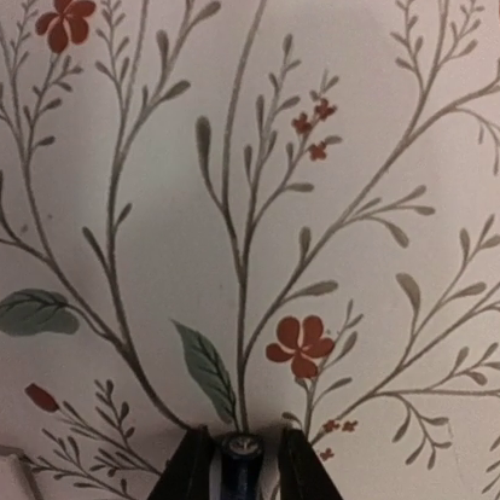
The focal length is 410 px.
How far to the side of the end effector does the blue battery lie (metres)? 0.001 metres left, roughly.
